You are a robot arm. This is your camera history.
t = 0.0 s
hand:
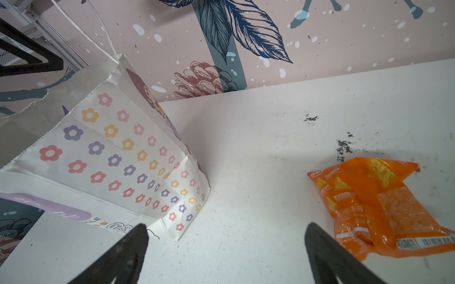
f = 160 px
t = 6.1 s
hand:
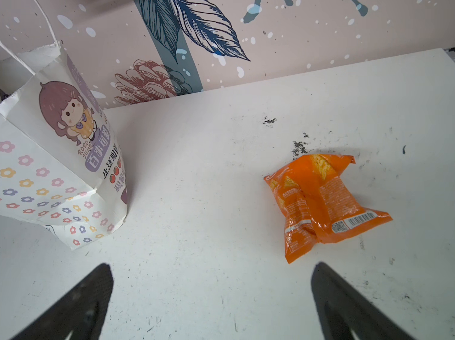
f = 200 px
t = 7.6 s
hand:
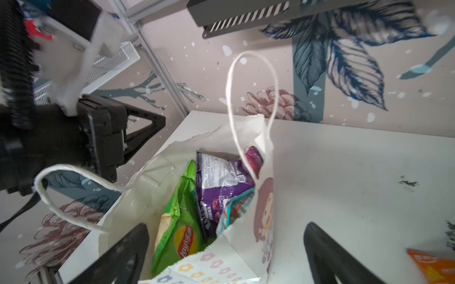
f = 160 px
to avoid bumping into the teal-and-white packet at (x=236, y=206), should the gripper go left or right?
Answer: left
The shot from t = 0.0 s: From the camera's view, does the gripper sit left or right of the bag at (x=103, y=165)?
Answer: right
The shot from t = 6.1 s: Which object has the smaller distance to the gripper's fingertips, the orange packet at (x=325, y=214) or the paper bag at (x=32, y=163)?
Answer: orange packet
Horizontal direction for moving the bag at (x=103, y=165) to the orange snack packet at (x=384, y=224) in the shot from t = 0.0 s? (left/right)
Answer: right
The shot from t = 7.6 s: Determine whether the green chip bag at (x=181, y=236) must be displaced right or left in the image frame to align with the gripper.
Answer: right
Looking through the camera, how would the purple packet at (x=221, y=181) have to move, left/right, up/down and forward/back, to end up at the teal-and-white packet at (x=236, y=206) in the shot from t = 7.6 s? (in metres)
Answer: right: 0.021, down: 0.019, back: 0.048
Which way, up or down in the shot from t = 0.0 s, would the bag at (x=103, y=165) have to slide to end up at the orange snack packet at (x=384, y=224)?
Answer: down
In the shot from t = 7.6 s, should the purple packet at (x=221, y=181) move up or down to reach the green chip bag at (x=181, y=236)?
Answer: down
